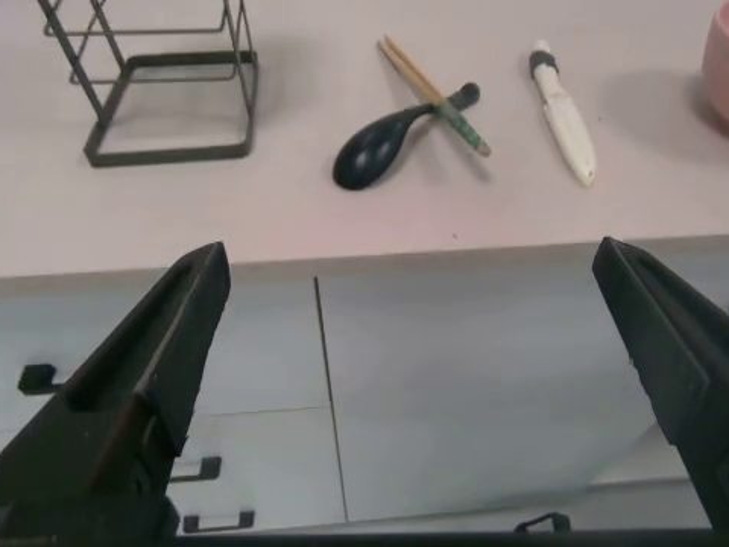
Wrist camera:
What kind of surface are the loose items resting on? They are resting on a pale, pinkish-white countertop.
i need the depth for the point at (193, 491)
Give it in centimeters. The distance from the camera to the point at (193, 491) comes out to 67.8 cm.
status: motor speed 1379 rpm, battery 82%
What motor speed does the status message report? 1379 rpm
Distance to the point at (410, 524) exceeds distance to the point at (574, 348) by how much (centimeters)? The offset in depth of the point at (410, 524) relative to the point at (574, 348) is 48.4 cm.
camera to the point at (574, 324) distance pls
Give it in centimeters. From the lens, the point at (574, 324) is about 41.0 cm away.
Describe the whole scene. A pale countertop runs across the upper part of the view, with a dark wire rack on the left, a black spoon crossed with wooden chopsticks near the middle, and a white utensil with a dark band to the right. Part of a pink rounded object shows at the right edge. Below the counter are light cabinet and drawer fronts with dark handles, and two dark gripper fingers reach in from the sides.
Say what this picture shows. A gripper's two dark fingers are in front of a pale counter that holds a black spoon, chopsticks, a white utensil and a wire rack.
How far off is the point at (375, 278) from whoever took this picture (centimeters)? The estimated depth of the point at (375, 278) from the camera is 33.0 cm.
